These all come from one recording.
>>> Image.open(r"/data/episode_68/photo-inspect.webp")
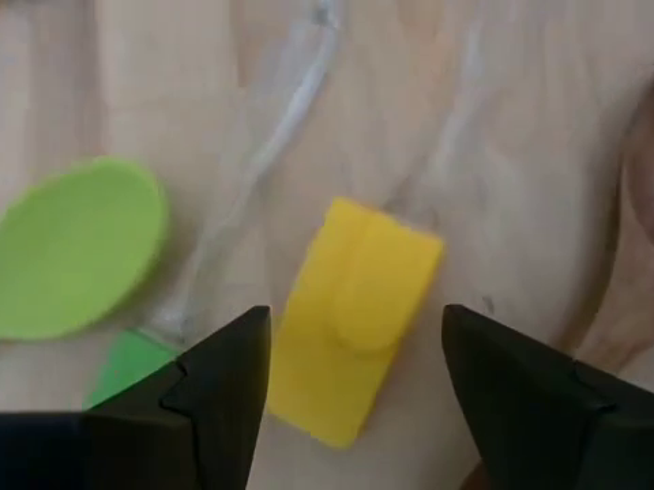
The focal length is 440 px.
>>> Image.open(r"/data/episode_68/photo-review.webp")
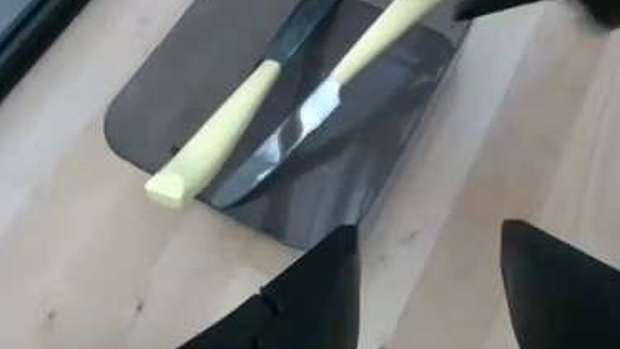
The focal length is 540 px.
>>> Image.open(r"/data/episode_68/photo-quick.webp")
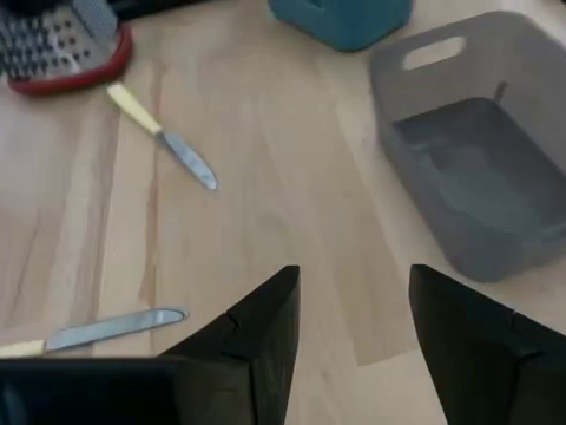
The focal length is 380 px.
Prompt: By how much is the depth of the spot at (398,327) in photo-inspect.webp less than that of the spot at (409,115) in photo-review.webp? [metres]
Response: 0.227 metres.

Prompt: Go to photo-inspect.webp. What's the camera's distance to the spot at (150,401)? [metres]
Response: 0.060 metres.

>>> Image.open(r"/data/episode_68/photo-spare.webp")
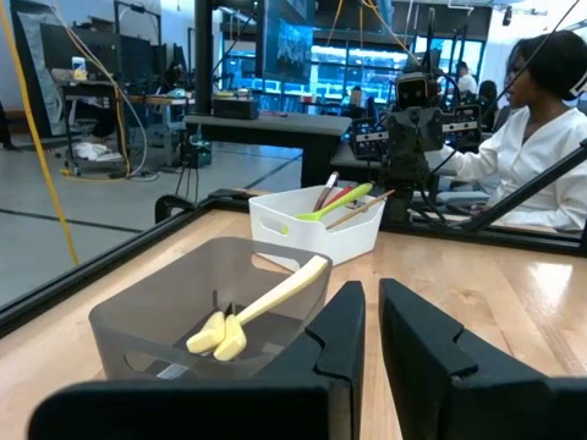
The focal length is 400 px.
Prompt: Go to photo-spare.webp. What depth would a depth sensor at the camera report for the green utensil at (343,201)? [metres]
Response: 0.655 metres.

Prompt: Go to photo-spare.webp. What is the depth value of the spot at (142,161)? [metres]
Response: 4.351 metres.

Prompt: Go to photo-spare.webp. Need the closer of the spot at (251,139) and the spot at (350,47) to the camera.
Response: The spot at (251,139).

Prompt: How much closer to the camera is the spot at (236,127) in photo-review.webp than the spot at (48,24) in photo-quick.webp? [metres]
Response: 0.173 metres.

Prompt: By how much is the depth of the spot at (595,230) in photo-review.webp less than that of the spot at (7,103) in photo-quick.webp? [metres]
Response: 0.225 metres.

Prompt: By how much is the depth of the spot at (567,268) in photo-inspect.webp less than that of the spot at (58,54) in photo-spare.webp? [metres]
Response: 3.735 metres.

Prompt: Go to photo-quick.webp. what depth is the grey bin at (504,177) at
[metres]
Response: 0.302 metres.

